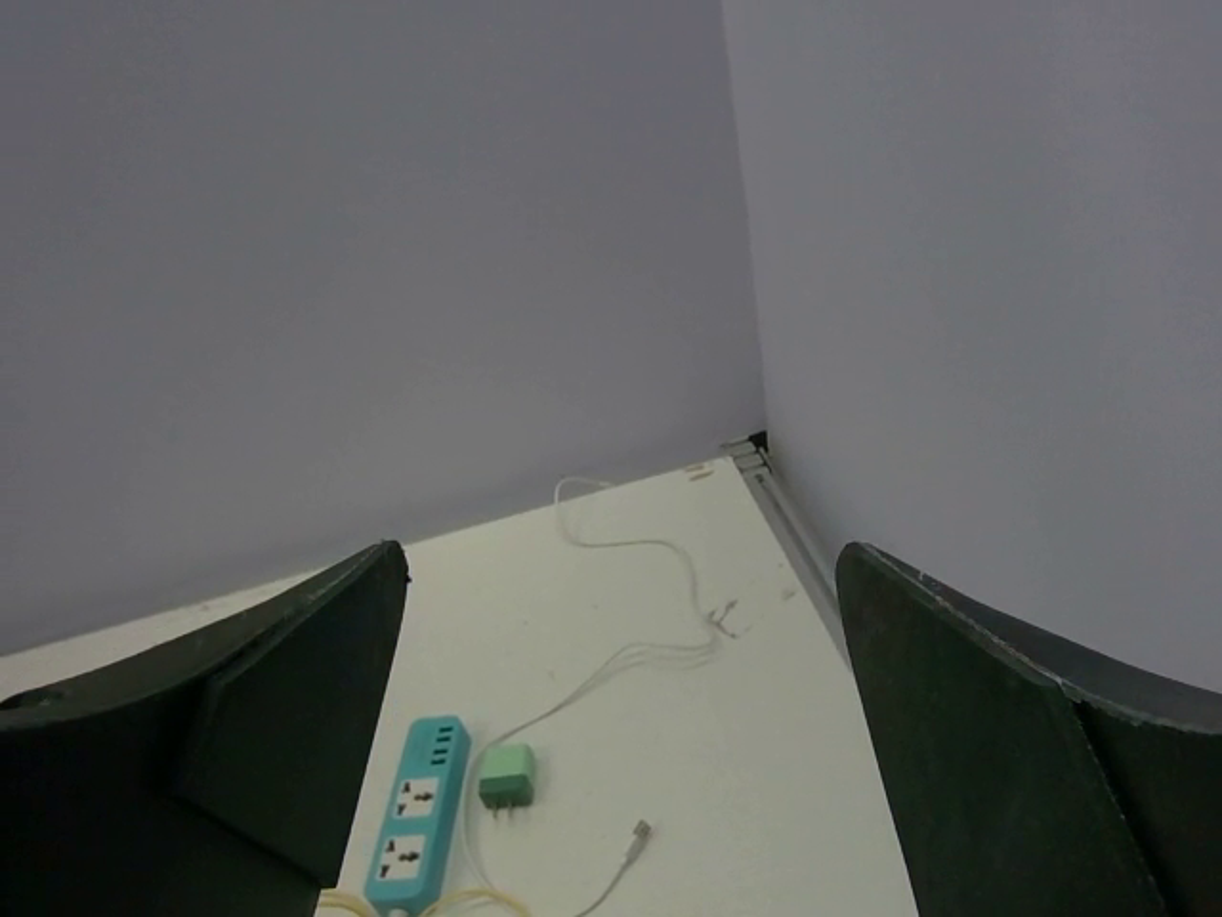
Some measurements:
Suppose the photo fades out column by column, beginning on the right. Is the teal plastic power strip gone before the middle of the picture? no
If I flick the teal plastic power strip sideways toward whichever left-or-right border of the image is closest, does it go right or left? left
